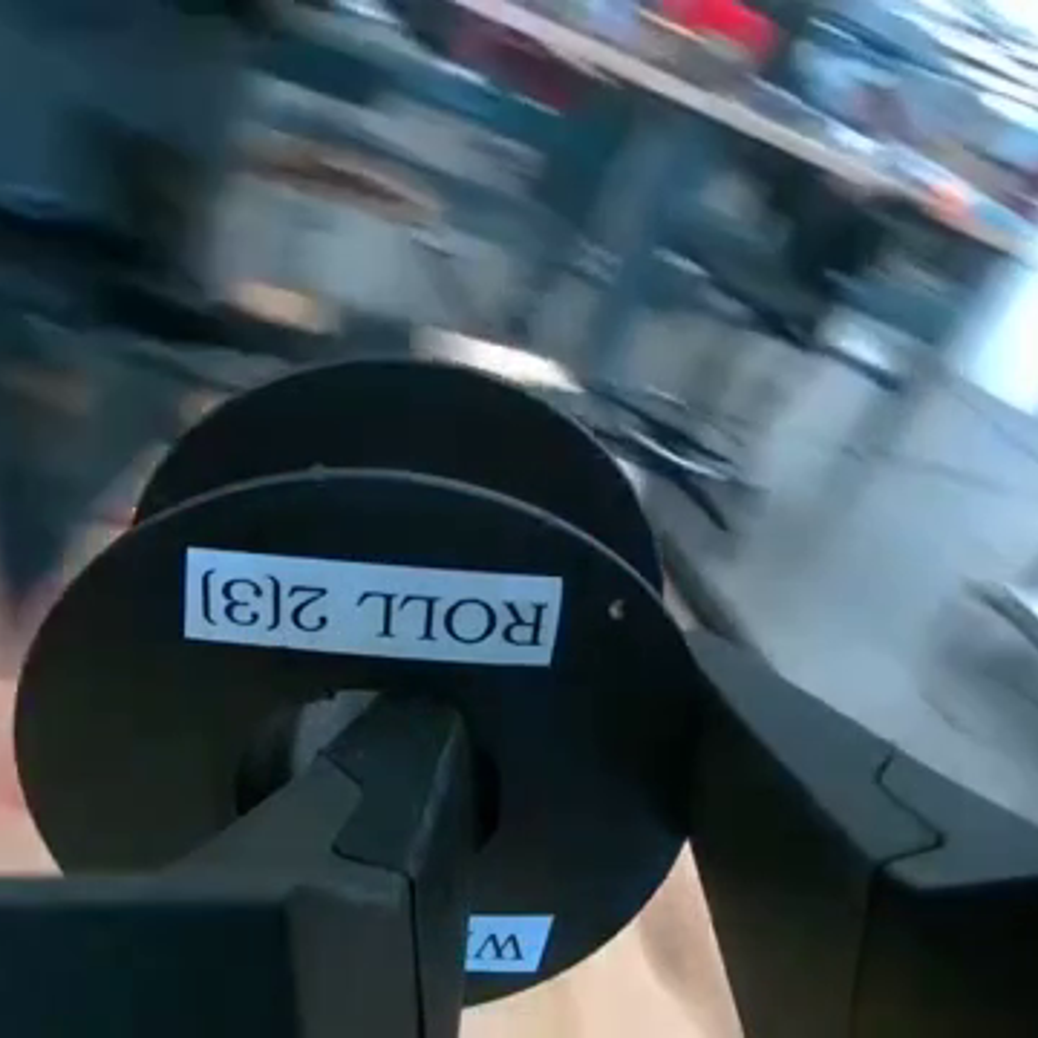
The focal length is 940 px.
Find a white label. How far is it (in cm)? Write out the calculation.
Pixel: (266, 601)
Opposite edges: (187, 594), (557, 624)
Span in pixels = sqrt((557 - 187)^2 + (624 - 594)^2) = 371 px
Actual span: about 3.5 cm
Distance = focal length * actual span / span in pixels = 940 * 3.5 / 371 = 8.9 cm
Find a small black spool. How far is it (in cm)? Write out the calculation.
Pixel: (407, 416)
Opposite edges: (193, 429), (628, 485)
Span in pixels = sqrt((628 - 193)^2 + (485 - 429)^2) = 439 px
Actual span: about 5.1 cm
Distance = focal length * actual span / span in pixels = 940 * 5.1 / 439 = 10.9 cm
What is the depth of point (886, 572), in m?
3.015
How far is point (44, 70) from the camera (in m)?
0.184
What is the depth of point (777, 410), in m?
3.867
